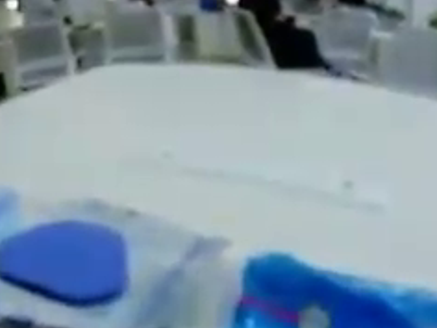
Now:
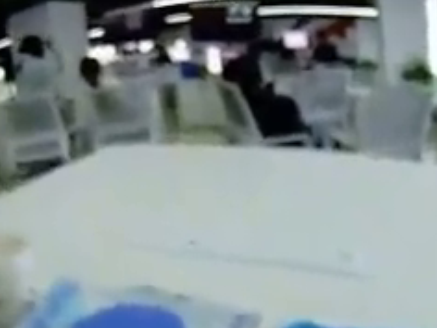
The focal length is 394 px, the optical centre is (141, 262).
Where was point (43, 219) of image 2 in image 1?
[14, 134]
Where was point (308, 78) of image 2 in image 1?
[331, 17]
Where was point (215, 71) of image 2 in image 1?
[232, 1]
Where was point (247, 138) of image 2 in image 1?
[259, 66]
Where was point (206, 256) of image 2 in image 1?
[179, 172]
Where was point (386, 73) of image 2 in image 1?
[412, 22]
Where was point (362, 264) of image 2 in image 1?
[370, 195]
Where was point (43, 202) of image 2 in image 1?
[20, 118]
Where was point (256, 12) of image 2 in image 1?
out of view
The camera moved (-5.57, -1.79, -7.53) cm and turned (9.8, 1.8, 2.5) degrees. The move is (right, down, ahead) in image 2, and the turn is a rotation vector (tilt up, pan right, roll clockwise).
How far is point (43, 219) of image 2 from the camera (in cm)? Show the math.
Match in image 1: (14, 134)
Lens distortion: too large to triangulate
Estimated depth ≈ 67.5 cm
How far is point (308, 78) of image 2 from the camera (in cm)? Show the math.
Match in image 1: (331, 17)
Lens distortion: too large to triangulate
Estimated depth ≈ 236.7 cm
